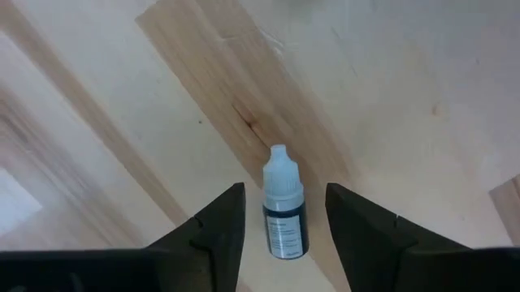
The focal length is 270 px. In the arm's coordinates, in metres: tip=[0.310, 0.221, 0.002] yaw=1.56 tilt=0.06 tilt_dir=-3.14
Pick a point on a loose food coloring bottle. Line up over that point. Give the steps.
Loose food coloring bottle: pixel (283, 218)
Spot straight below the gripper: (286, 191)
Offset right in the image ≈ -0.001 m
Offset up in the image ≈ -0.011 m
Image right, in the arm's axes = (cos(yaw), sin(yaw)) = (cos(1.56), sin(1.56)) = (0.011, 1.000)
Image up, in the arm's axes = (-sin(yaw), cos(yaw)) = (-1.000, 0.011)
Move = offset right × image right + offset up × image up = -0.001 × (0.011, 1.000) + (-0.011) × (-1.000, 0.011) = (0.011, -0.001) m
Target = tip + move = (0.310, 0.221) + (0.011, -0.001) = (0.321, 0.220) m
Length of the move = √(0.011² + (-0.001)²) = 0.011 m
Lined up before the move (within 0.02 m)? 0.011 < 0.02, so yes
